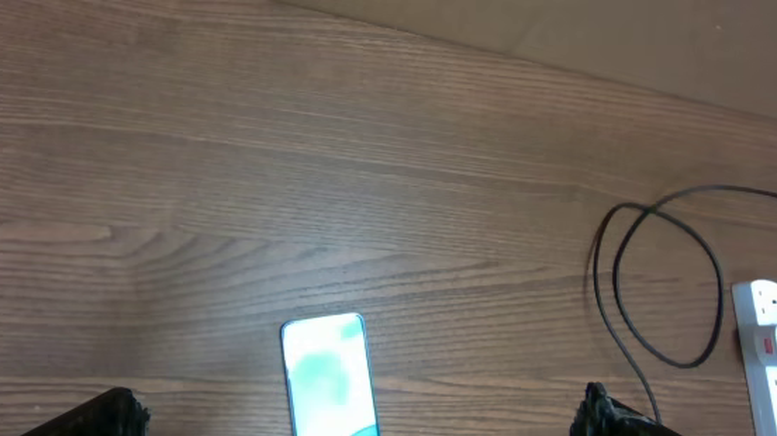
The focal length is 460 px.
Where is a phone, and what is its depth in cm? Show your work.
Pixel: (324, 342)
Edge pixels: (291, 415), (373, 403)
Size in the image = sqrt((373 - 291)^2 + (415 - 403)^2) = 83 px
Physical size: about 7.4 cm
Distance from the camera = focal length * physical size / size in the image = 460 * 7.4 / 83 = 41.0 cm
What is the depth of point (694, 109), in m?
0.641
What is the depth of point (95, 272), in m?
0.375
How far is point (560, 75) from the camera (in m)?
0.575
